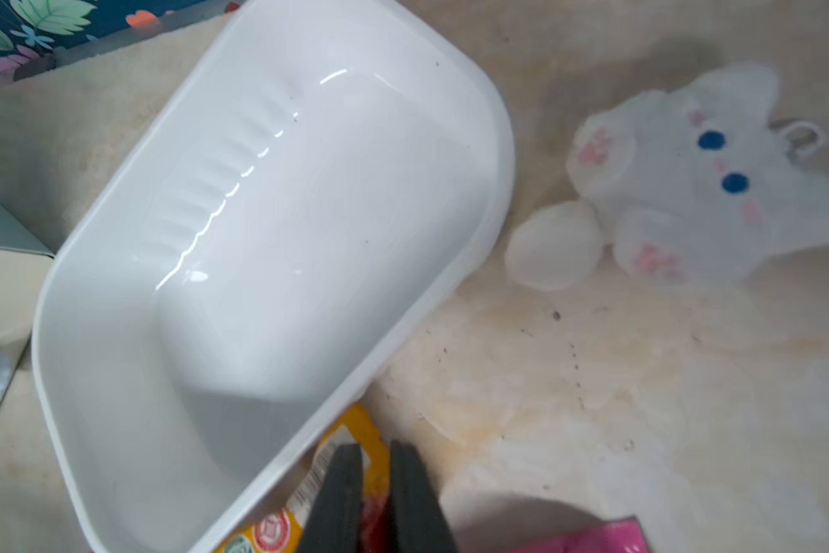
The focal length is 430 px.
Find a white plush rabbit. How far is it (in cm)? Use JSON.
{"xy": [691, 182], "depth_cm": 14.4}
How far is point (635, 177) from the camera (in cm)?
15.0
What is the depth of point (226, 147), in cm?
24.2
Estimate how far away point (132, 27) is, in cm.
38.5
